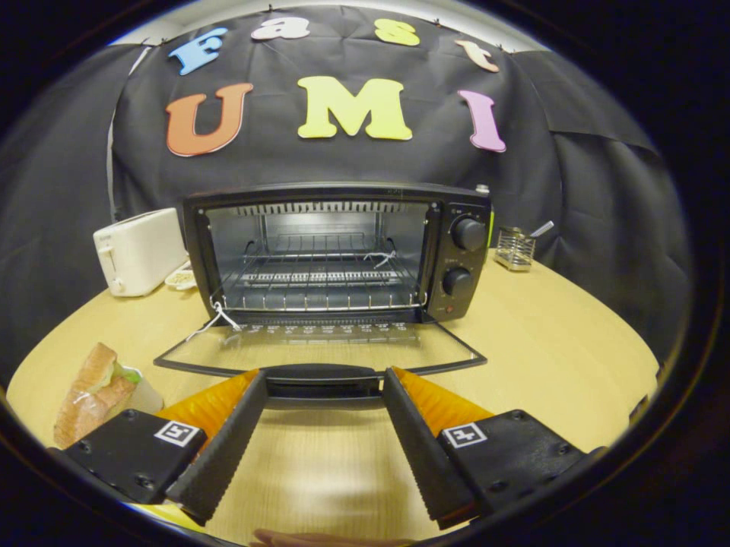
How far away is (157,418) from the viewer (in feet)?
0.161

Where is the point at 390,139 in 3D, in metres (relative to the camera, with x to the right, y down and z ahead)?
(0.091, -0.453, 0.618)

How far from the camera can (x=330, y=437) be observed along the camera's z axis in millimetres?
144

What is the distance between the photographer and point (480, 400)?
18.0 centimetres

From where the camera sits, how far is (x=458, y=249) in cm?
24.8

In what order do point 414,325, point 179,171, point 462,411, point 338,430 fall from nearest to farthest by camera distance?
point 462,411 → point 338,430 → point 414,325 → point 179,171

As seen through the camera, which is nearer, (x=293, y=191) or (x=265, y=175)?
(x=293, y=191)

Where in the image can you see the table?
[544, 342]

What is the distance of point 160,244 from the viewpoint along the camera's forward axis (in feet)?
1.169

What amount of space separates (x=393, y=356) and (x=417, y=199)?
7.36 inches

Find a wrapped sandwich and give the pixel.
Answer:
[95, 391]

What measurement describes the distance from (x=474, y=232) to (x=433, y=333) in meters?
0.149

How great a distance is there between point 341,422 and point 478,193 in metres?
0.284

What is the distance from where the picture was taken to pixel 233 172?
563 mm

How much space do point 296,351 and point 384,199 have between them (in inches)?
7.99

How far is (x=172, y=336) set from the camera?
23.8 cm

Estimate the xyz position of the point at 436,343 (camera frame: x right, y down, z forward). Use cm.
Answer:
(8.8, 9.4, 27.2)

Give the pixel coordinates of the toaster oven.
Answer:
[334, 254]

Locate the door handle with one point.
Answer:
[323,376]

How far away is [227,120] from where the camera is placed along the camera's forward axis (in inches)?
19.66

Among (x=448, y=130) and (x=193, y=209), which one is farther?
(x=448, y=130)
